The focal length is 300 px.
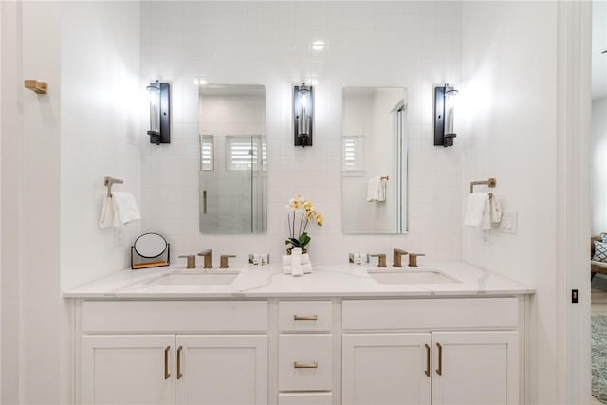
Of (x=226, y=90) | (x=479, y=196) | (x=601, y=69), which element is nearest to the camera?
(x=479, y=196)

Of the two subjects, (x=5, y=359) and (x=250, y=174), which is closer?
(x=5, y=359)

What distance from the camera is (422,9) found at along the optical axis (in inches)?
82.6

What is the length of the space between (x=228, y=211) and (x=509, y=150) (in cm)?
176

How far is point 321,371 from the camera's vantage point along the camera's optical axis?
144 centimetres

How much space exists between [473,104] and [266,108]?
1.42 meters

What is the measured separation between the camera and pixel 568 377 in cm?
133

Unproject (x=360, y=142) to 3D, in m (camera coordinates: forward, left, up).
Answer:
(2.08, -0.40, 0.42)

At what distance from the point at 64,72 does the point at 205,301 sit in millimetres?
1271

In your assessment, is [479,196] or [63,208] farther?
[479,196]

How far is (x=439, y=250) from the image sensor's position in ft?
6.96

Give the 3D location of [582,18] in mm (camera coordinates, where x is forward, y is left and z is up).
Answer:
(1303, -1229, 810)

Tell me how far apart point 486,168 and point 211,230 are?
6.05 feet

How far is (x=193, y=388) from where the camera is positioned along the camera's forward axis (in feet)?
4.67

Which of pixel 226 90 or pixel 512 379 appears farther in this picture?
pixel 226 90

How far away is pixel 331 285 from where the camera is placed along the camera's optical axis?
1.55 meters

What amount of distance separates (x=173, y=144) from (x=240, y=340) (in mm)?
1385

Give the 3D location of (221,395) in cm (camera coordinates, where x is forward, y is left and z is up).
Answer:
(143, 40, -93)

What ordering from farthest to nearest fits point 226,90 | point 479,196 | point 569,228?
point 226,90
point 479,196
point 569,228

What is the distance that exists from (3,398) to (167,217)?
115 centimetres

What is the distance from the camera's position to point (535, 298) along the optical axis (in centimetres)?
145

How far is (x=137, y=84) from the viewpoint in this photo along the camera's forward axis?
2037 millimetres

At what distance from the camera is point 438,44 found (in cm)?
211
